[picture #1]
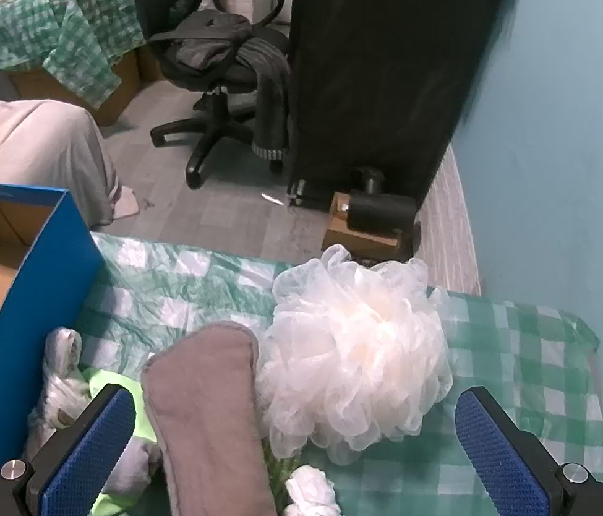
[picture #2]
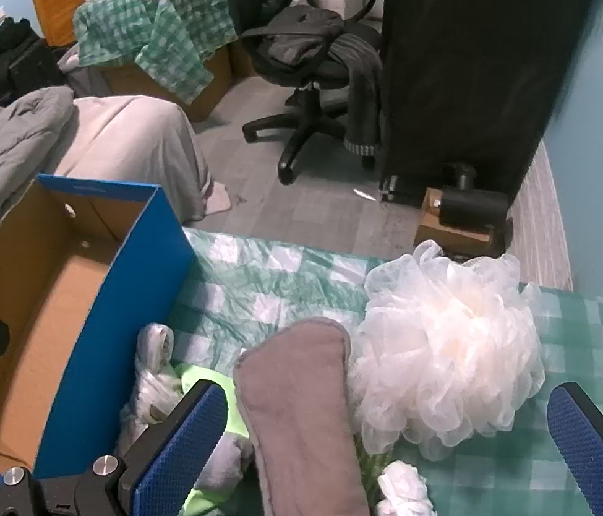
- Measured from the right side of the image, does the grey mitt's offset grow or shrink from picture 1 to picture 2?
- shrink
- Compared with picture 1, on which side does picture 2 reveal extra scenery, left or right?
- left
